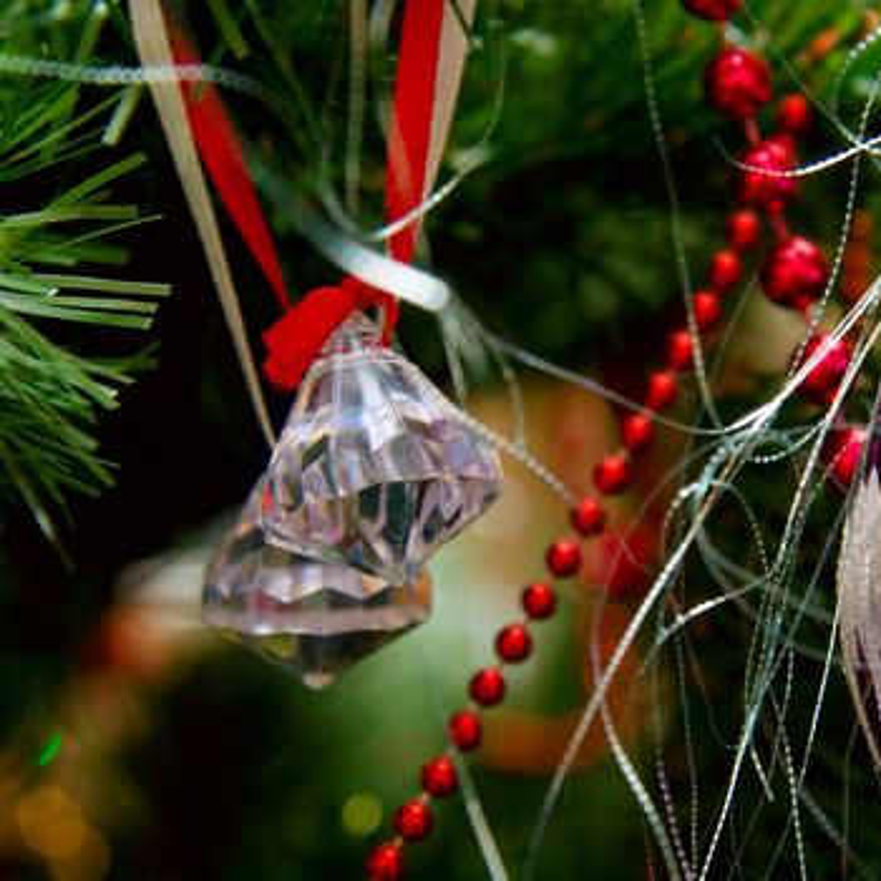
The image puts the red bead at <766, 174> at a depth of 32 centimetres.
In terms of distance to the camera, between the red ribbon at <227, 164> and the spot at <527, 333> the larger belongs to the spot at <527, 333>.
The estimated depth of the red ribbon loop at <318, 328> from the camera is 29 centimetres.
Between the spot at <570, 252> and the spot at <429, 426>, the one that lies farther from the camera is the spot at <570, 252>.
The depth at the spot at <874, 560> is 27 centimetres.
